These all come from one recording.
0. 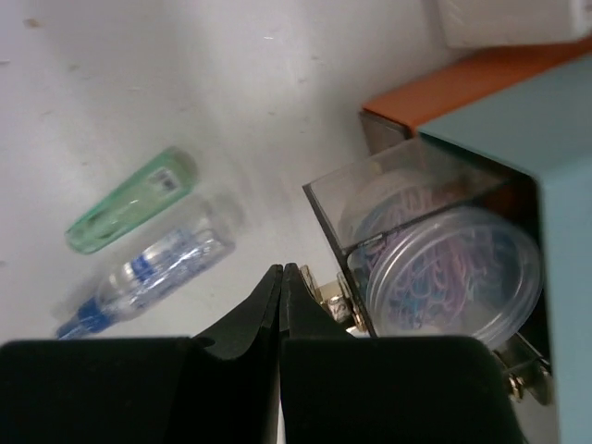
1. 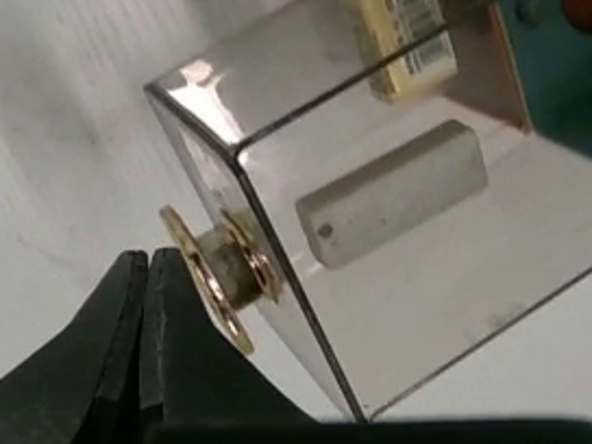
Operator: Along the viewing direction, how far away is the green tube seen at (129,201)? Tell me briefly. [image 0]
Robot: It's about 8.4 inches away.
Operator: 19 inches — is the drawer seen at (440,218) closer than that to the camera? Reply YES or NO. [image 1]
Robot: YES
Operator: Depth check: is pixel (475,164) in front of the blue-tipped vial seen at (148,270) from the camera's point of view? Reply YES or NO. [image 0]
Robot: YES
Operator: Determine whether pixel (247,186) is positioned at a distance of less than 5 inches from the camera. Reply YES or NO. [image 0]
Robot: NO
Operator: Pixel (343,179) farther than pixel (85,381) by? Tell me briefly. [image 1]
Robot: Looks like 6.3 inches.
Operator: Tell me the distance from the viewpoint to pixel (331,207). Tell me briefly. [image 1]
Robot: Maybe 9.4 inches.
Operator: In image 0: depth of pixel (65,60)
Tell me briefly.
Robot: 7.4 inches or so.
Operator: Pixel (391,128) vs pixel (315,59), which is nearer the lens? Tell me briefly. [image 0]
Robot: Pretty sure it's pixel (391,128).
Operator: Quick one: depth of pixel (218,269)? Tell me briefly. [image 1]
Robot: Roughly 7.4 inches from the viewpoint.
